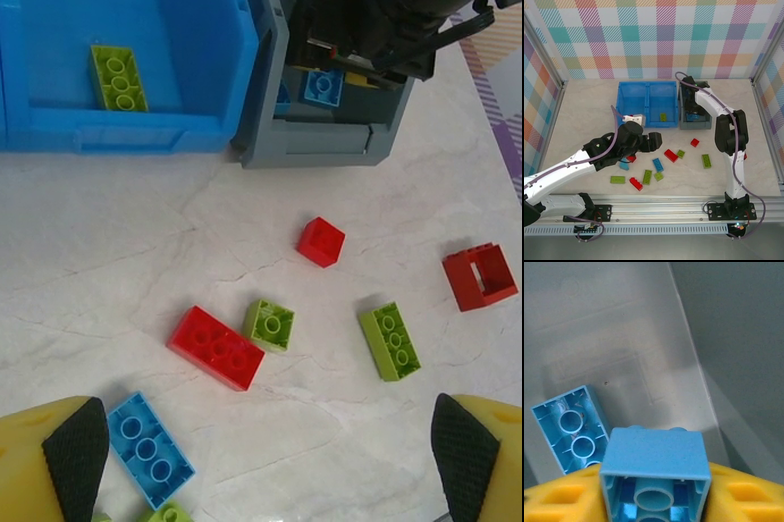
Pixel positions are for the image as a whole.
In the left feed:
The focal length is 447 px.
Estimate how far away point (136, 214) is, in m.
0.338
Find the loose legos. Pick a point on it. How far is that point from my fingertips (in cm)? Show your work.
Where the fingertips would meet: at (269, 419), depth ~ 9.3 cm
Loose legos: at (216, 346), depth ~ 31.4 cm
Forward = object depth - fingertip depth = 31.4 - 9.3 = 22.1 cm
Right of the fingertips ~ -3.6 cm
Down from the fingertips ~ 3.2 cm
Straight-line distance = sqrt(forward**2 + right**2 + down**2) = sqrt(22.1**2 + (-3.6)**2 + 3.2**2) = 22.6 cm
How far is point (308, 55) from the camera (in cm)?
32.2
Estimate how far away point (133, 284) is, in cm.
32.0
